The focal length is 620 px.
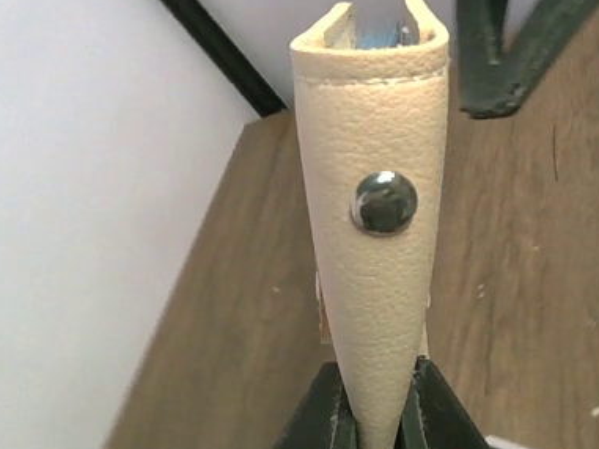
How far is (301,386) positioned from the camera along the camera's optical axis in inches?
21.06

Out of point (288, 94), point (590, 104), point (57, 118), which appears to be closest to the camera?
point (590, 104)

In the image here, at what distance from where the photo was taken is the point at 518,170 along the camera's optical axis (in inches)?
20.92

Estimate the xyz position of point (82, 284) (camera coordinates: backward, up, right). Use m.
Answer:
(-0.661, -0.060, -0.218)

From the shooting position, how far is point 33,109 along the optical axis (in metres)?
0.649

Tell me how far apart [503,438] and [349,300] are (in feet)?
1.220

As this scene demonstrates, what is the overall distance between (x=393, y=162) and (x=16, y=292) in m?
0.608

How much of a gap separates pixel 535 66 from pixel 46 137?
1.984ft

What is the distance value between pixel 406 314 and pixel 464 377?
1.296 feet

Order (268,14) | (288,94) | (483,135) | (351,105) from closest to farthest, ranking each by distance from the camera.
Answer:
(351,105) < (483,135) < (268,14) < (288,94)

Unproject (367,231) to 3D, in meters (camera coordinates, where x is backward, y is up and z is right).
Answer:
(-0.071, -0.001, 0.008)

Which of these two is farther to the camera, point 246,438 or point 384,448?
point 246,438

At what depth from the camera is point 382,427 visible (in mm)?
82

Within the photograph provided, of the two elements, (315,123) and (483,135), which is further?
(483,135)

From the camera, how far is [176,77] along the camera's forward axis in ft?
2.666

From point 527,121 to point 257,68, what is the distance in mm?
458

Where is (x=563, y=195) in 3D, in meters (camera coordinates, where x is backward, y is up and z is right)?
(-0.484, 0.023, 0.217)

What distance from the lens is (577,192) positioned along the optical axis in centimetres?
47.8

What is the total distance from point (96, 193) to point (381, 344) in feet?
2.152

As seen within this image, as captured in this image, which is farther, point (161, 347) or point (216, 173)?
point (216, 173)

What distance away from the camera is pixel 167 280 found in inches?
29.42

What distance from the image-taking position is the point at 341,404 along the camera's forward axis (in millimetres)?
80

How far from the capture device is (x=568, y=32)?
0.458ft
